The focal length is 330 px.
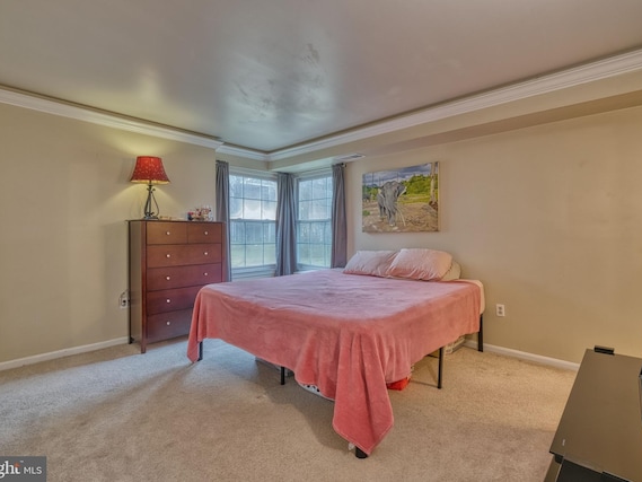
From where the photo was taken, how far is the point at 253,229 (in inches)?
191

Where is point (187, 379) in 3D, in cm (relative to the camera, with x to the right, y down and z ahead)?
(-104, 109, 258)

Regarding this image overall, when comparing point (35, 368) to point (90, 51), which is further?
point (35, 368)

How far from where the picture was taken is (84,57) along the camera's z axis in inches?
87.5

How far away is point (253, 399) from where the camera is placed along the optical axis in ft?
7.47

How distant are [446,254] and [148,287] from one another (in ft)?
9.66

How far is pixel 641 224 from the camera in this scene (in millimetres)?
2362

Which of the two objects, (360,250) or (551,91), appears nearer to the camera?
(551,91)

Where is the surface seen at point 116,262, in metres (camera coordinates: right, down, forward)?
(-2.10, 0.22, 3.42)

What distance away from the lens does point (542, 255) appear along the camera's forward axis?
2.81 m

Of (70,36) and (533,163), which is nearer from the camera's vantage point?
(70,36)

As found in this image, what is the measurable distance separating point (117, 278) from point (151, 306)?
55 centimetres

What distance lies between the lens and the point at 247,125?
3614mm

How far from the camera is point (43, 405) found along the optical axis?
220 centimetres

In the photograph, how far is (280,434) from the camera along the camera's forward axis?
1875 mm

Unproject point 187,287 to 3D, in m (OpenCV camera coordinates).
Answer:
(-1.40, 0.49, 3.48)

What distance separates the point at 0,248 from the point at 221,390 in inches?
87.1

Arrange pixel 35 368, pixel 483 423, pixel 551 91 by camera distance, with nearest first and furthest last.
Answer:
pixel 483 423, pixel 551 91, pixel 35 368

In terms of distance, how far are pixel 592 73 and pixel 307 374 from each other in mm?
2766

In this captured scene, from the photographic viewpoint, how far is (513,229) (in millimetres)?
2970

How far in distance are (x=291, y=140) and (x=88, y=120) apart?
2118mm

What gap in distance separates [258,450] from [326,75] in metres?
2.46

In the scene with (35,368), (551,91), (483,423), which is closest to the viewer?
(483,423)
